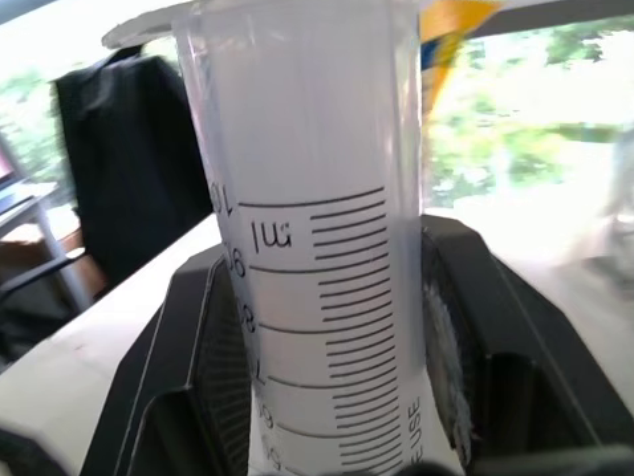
How far is the syringe seen at (317, 240) from me, looking through this camera, in centimeters? Tell me briefly. Maybe 7.7cm.
Tell me how far into the scene point (303, 163) sits, measured from the camera. [centimeters] Answer in a sentence. It's 7.4cm away.
Quick one: depth of point (216, 119), in centimeters? Answer in a sentence. Point (216, 119) sits about 7.7cm away.
the depth at point (479, 245), in centimeters? Answer in a sentence. Point (479, 245) sits about 8.2cm away.
Any idea how far the syringe seen at (317, 240) is from point (303, 163), in centimeters? Tell me briefly. Straight line: 1.1cm.
What's the z-distance of point (300, 86) from the camera, in centimeters? Tell me briefly. 7.1cm from the camera.
Give the depth of point (377, 268) relative to the camera. [centimeters] Tell me briefly. Looks like 8.1cm.
